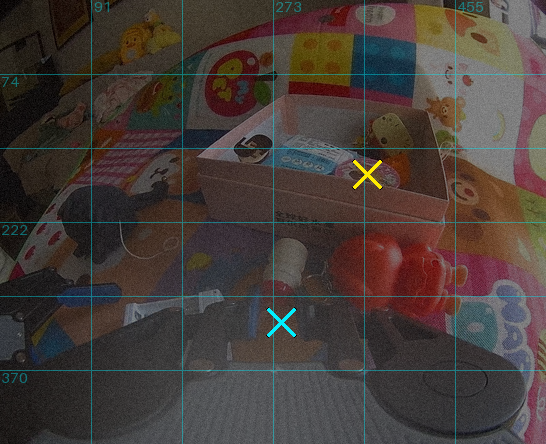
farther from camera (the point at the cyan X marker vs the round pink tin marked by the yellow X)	The round pink tin marked by the yellow X.
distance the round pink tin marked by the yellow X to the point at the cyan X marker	0.135m.
